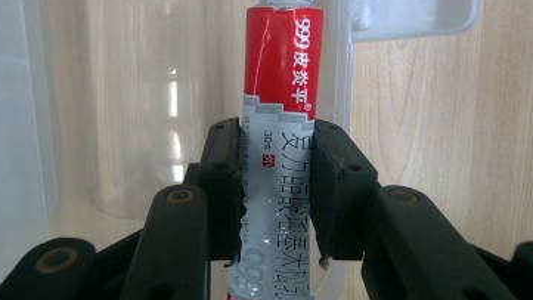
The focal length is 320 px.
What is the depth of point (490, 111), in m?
0.203
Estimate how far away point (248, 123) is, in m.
0.096
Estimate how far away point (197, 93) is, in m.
0.231
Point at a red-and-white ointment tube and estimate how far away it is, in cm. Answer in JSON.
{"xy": [267, 278], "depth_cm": 9.8}
